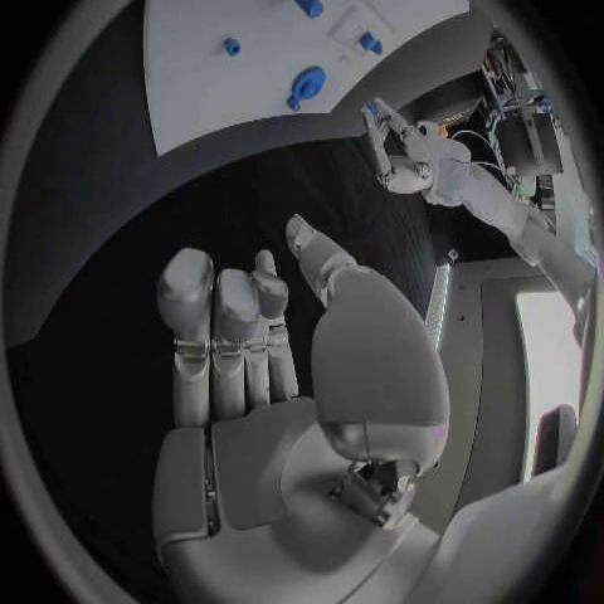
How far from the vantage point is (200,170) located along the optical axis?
27.2cm

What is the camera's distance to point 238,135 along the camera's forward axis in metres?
0.249

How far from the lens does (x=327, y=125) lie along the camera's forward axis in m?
0.404

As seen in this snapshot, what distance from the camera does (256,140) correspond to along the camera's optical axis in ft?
0.985

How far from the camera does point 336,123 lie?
0.418 m

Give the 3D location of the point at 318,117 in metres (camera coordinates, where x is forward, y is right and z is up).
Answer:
(0.339, 0.058, 0.381)

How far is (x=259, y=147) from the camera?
13.44 inches

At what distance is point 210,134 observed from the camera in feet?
0.657

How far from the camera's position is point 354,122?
457mm

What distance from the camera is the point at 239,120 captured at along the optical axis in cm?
21.1
